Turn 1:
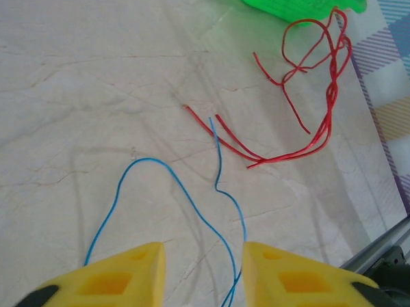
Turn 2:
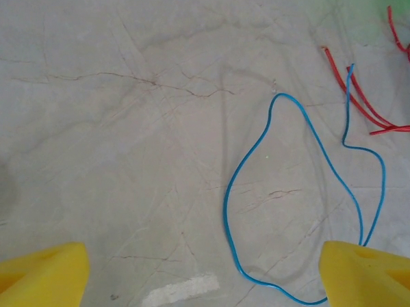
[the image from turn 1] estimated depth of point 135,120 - 218 millimeters
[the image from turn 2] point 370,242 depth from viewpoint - 225 millimeters
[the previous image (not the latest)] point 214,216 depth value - 241 millimeters
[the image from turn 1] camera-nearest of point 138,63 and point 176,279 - point 176,279
